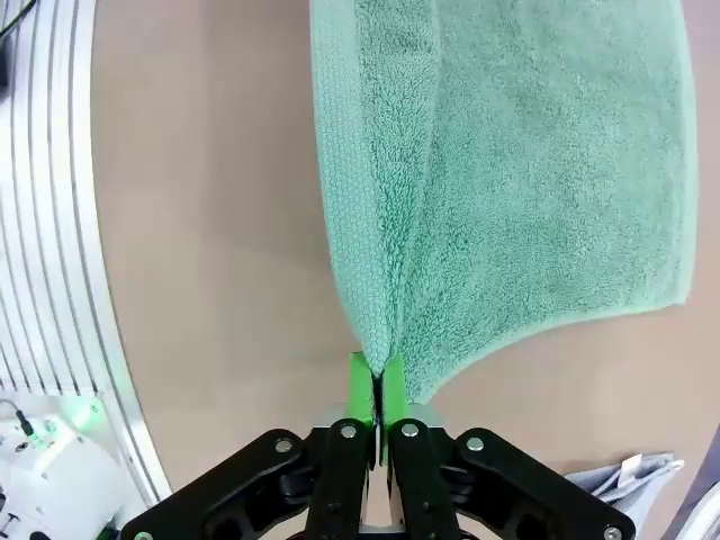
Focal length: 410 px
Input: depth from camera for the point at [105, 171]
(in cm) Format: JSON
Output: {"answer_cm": 21.1}
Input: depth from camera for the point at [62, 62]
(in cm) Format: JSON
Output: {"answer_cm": 29.5}
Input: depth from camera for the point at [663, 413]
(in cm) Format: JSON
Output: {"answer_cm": 30.8}
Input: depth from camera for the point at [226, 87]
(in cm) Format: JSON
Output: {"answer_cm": 20.7}
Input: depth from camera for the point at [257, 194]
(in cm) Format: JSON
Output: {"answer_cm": 22.6}
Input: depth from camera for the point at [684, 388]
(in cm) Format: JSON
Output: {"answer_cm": 30.4}
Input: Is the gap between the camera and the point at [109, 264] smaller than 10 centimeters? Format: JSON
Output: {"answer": false}
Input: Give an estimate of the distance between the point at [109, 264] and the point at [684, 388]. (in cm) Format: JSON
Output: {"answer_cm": 50.5}
